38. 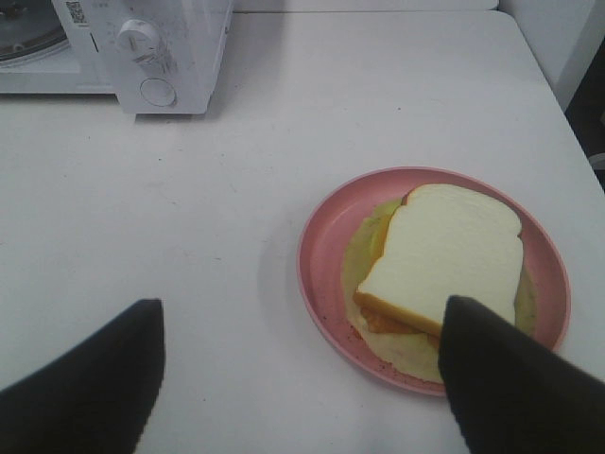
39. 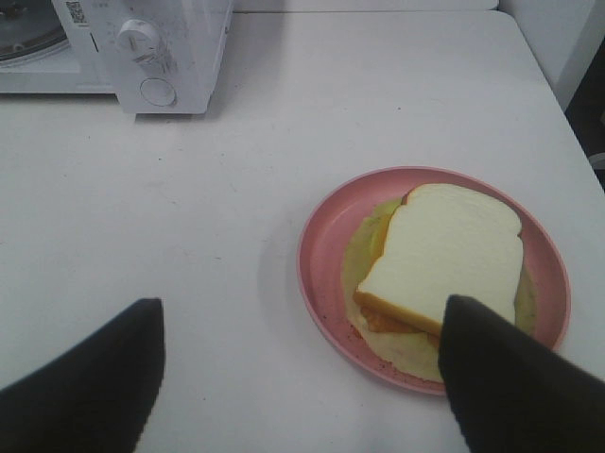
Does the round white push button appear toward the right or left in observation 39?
left
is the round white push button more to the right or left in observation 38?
left
